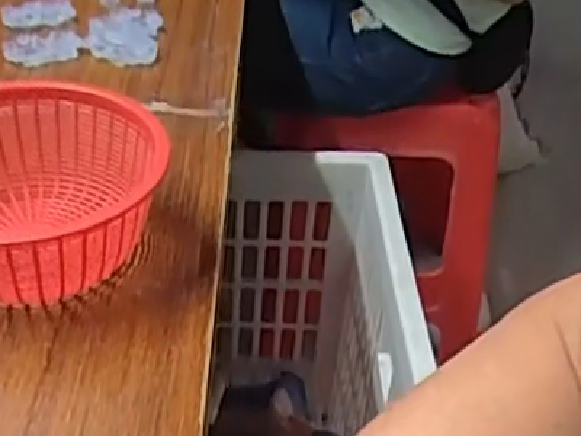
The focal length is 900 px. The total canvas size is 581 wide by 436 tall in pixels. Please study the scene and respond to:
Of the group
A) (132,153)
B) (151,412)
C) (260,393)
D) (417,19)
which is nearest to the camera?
(151,412)

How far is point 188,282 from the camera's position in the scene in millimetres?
575

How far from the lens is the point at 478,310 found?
1.542 m

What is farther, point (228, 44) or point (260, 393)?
point (260, 393)

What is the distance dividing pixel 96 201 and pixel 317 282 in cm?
59.0

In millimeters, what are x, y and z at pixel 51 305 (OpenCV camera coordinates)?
(-149, 55, 552)

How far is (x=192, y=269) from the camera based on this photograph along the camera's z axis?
1.900 ft

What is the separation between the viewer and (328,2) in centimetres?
115.6

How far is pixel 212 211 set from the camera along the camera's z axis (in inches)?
25.70

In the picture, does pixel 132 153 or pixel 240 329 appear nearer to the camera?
pixel 132 153

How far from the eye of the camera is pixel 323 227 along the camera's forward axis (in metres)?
1.128

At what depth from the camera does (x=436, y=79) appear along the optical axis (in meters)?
1.198

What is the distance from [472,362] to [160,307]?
0.791 feet

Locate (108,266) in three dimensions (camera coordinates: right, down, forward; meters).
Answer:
(-0.116, 0.031, 0.569)

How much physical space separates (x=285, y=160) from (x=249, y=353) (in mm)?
335

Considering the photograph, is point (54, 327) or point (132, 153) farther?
point (132, 153)

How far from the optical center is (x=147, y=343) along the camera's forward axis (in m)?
0.534

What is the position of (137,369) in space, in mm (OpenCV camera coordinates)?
(-89, 89, 519)

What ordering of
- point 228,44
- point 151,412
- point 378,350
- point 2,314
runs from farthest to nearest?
point 378,350 → point 228,44 → point 2,314 → point 151,412

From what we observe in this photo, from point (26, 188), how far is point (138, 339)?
0.560ft

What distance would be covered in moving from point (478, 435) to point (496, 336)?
61 mm

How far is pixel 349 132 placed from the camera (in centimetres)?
124.4

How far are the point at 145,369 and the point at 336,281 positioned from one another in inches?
26.87
